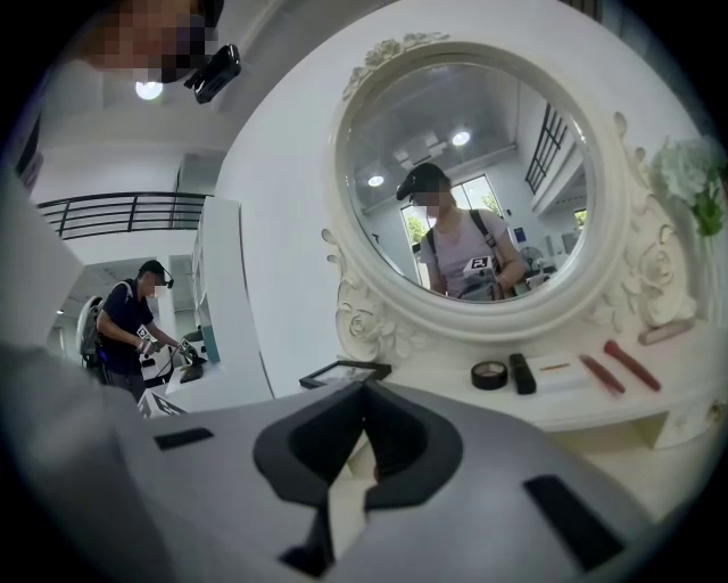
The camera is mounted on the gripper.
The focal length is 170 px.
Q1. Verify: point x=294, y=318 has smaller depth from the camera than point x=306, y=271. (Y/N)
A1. N

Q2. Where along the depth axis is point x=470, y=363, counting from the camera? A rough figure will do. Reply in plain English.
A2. Its depth is about 0.23 meters.

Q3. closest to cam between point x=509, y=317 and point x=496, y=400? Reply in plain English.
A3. Point x=496, y=400 is the nearer one.

